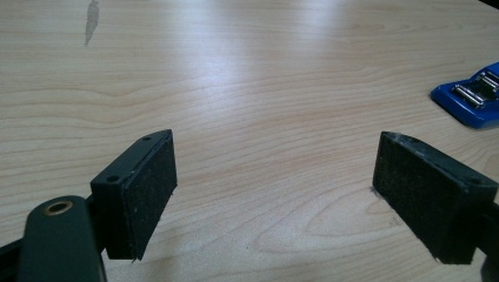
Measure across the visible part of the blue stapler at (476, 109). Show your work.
Real span ≈ 4.4 cm
Edges: (465, 80), (484, 127)
Span in the image = √((484 − 465)² + (127 − 80)²) = 51 px
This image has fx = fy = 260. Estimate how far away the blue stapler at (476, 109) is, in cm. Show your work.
Distance = focal length × real span / span in the image = 260 × 4.4 / 51 = 22.4 cm
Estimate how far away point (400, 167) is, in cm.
8.4
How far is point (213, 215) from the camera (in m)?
0.123
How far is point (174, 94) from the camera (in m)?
0.177
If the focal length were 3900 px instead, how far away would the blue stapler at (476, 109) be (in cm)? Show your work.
Distance = focal length × real span / span in the image = 3900 × 4.4 / 51 = 336.5 cm
